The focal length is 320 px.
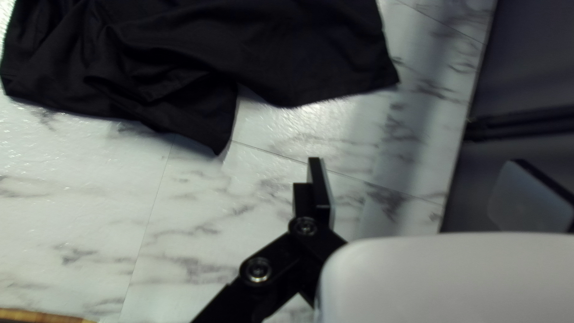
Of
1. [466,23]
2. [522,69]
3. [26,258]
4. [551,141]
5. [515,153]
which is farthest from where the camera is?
[466,23]

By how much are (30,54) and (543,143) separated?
0.683 meters

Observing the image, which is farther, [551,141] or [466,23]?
[466,23]

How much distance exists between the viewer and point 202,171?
1.427ft

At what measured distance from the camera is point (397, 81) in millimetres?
513

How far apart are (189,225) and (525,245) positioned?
0.404 m

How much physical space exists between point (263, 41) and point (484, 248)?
0.426 metres

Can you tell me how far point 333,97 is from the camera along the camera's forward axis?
0.486m

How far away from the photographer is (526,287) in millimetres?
66

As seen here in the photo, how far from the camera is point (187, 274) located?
432 mm

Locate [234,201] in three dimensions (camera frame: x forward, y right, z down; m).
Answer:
(0.448, -0.062, 0.055)

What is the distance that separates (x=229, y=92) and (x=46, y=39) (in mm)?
218

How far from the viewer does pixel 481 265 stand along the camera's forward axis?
71mm

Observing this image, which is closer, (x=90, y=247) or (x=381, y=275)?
(x=381, y=275)

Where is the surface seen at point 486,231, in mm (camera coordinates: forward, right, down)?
(499, 330, 109)

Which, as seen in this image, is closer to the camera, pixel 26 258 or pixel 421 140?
pixel 26 258

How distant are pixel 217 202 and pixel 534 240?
15.51 inches

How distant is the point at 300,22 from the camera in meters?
0.466

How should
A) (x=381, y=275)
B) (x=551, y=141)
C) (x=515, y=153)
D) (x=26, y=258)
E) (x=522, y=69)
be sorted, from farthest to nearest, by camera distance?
1. (x=522, y=69)
2. (x=515, y=153)
3. (x=551, y=141)
4. (x=26, y=258)
5. (x=381, y=275)

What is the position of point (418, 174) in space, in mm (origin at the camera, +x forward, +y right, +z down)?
(534, 239, 19)

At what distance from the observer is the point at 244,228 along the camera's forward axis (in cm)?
45.3

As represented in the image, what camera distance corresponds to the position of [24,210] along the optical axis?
37.8cm

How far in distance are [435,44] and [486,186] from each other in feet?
0.831
